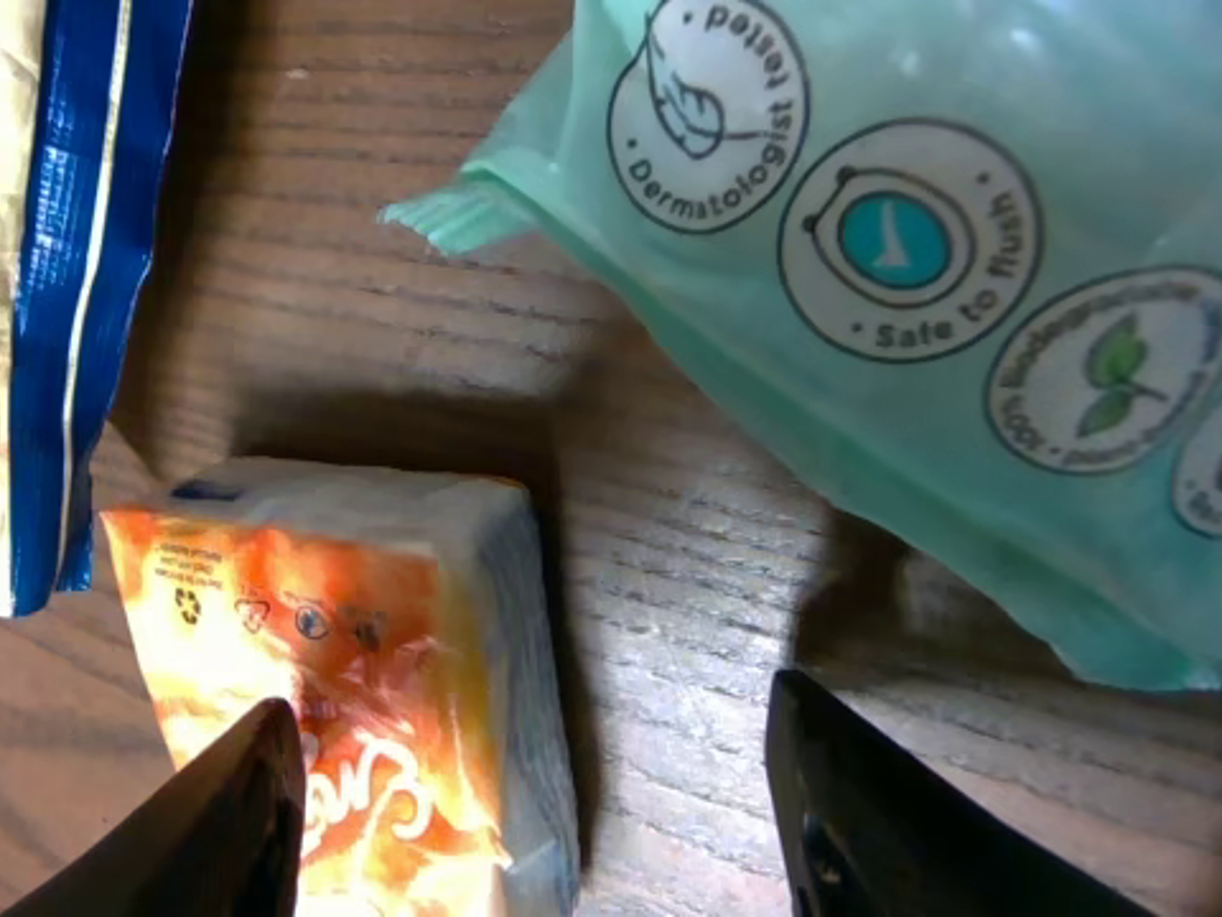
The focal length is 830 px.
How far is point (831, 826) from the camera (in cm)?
6.4
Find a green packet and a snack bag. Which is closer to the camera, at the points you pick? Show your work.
Green packet: pixel (953, 215), depth ≈ 4.7 cm
Snack bag: pixel (329, 587), depth ≈ 8.9 cm
Depths: 4.7 < 8.9
Closer to the camera: green packet
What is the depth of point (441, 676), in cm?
8.6
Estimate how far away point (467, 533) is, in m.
0.087
